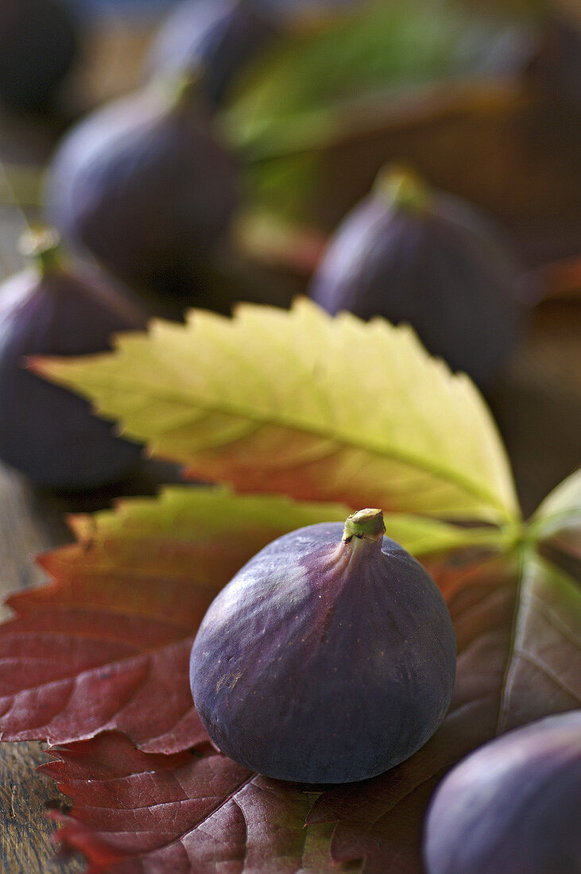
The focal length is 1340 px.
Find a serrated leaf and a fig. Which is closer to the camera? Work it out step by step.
Serrated leaf: pixel (305, 411), depth ≈ 28.0 cm
Fig: pixel (326, 655), depth ≈ 22.2 cm
Compare the depths: 22.2 < 28.0
Closer: fig
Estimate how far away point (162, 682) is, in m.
0.253
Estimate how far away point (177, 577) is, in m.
0.269
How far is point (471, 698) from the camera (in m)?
0.249
